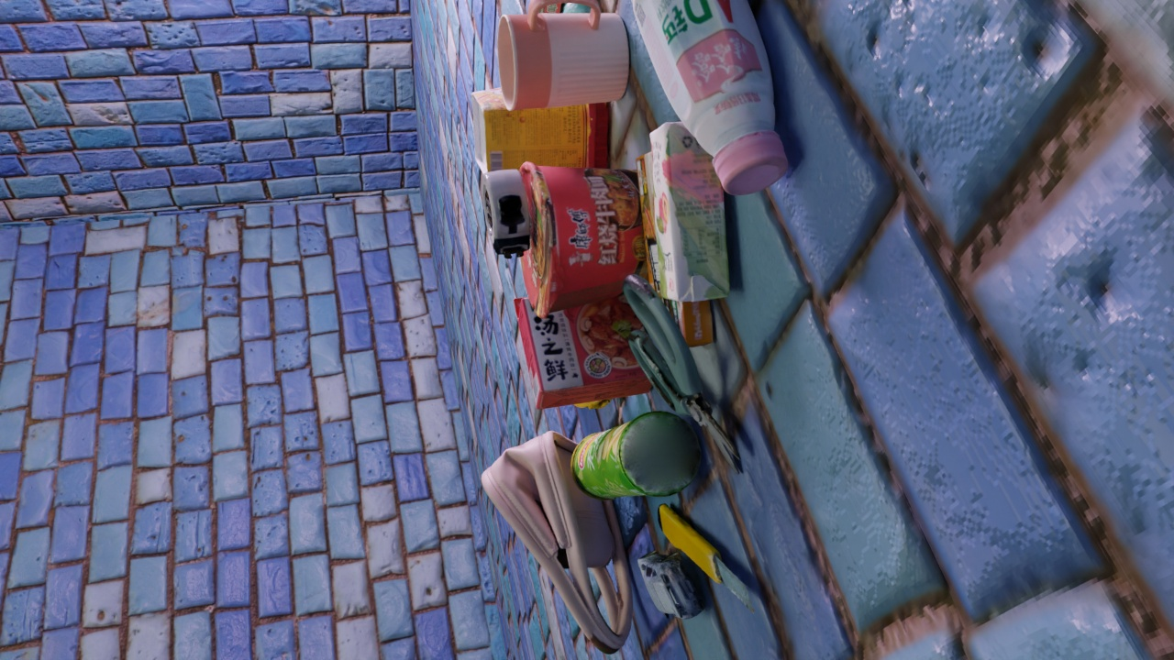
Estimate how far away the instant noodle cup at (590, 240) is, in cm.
75.3
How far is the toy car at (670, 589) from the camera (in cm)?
77.2
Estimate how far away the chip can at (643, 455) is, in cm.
78.6
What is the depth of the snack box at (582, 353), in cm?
81.4
